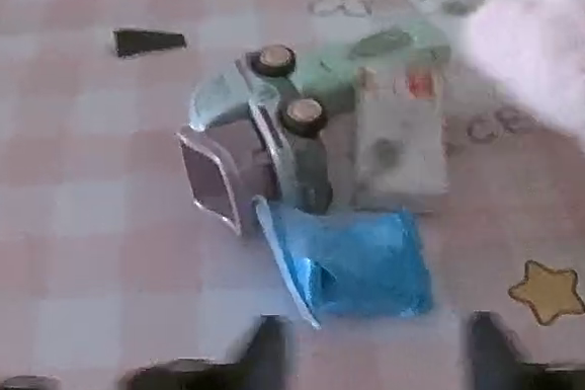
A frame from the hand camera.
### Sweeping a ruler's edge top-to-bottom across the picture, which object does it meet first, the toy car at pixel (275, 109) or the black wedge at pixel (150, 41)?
the black wedge

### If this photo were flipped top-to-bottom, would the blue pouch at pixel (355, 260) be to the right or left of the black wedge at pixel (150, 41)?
right

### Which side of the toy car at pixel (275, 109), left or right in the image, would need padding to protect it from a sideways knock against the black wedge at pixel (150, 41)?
left

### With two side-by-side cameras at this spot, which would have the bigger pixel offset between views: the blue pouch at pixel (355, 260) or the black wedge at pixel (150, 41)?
the blue pouch

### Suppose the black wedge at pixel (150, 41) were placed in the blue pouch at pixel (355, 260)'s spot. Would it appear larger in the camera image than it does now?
yes

